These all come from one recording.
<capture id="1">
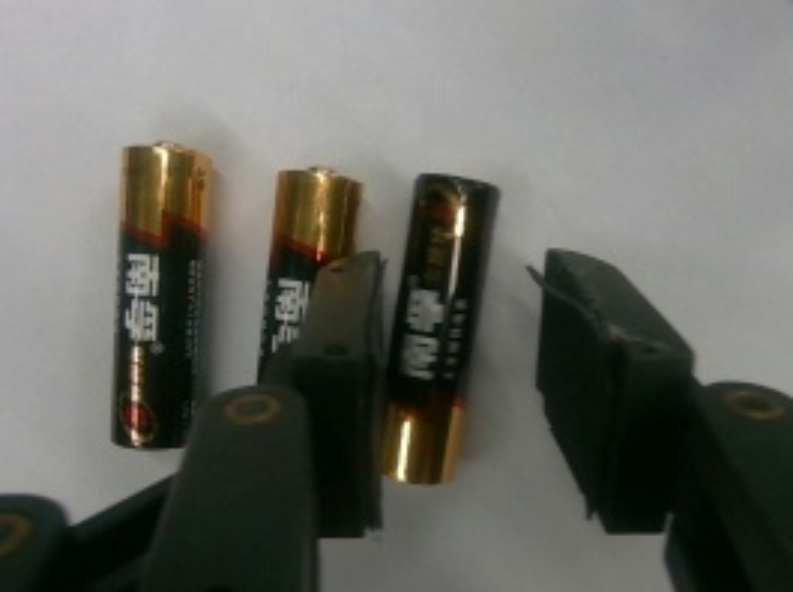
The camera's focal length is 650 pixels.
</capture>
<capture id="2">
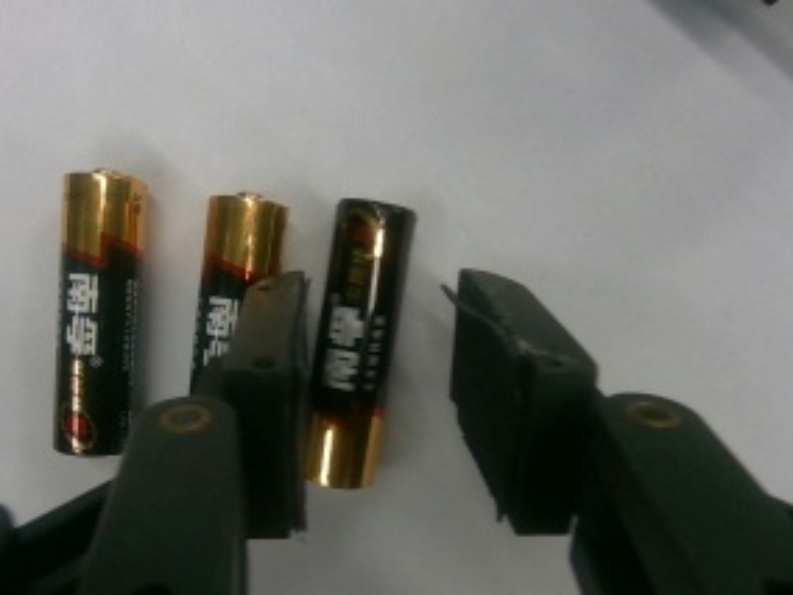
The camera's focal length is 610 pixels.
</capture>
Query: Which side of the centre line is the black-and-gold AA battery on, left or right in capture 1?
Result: Left.
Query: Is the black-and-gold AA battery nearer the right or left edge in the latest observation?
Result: Left.
